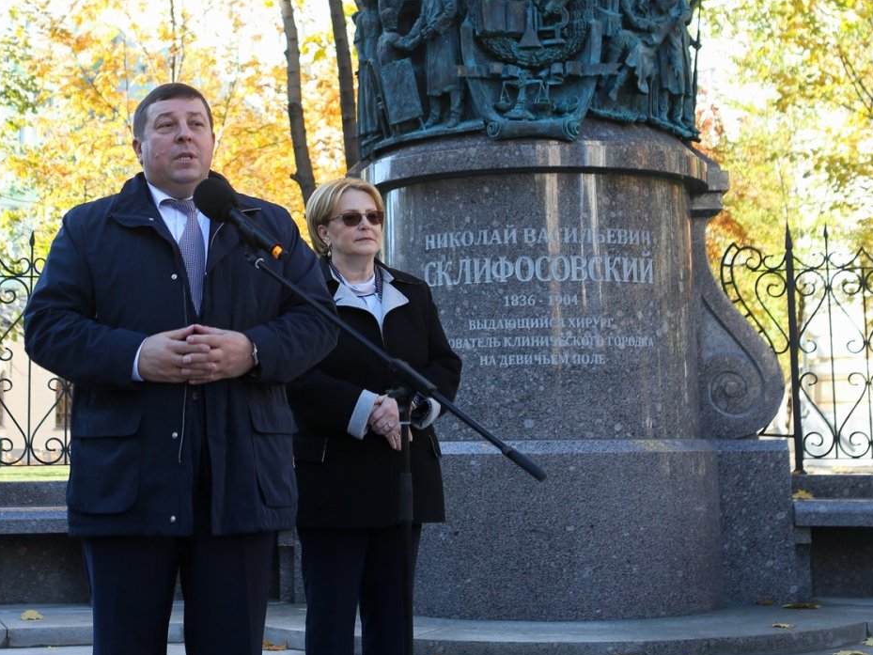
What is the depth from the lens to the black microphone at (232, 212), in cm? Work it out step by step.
Edge pixels: (210, 171), (279, 257)
Physical size across the line of sight: about 27.9 cm
Apparent size = sqrt((279 - 210)^2 + (257 - 171)^2) = 110 px
Focal length: about 1700 px
Distance from the camera = focal length * physical size / apparent size = 1700 * 27.9 / 110 = 431.2 cm
